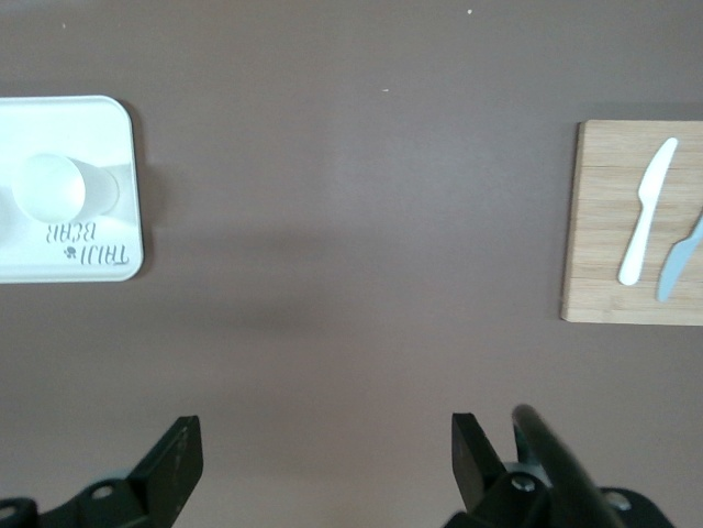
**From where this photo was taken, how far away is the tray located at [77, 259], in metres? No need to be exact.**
About 0.53 metres

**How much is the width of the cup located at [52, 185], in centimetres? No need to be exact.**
About 7 centimetres

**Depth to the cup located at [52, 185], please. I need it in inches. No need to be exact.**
About 18 inches

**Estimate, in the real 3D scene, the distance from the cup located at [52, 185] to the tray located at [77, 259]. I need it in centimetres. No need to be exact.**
About 10 centimetres

